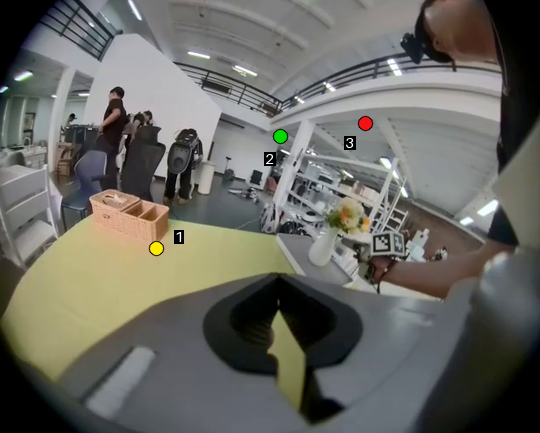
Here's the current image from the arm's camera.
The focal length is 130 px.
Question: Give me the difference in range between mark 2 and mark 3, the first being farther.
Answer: 2.5 metres

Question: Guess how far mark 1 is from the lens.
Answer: 0.4 metres

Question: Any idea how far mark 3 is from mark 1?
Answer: 3.3 metres

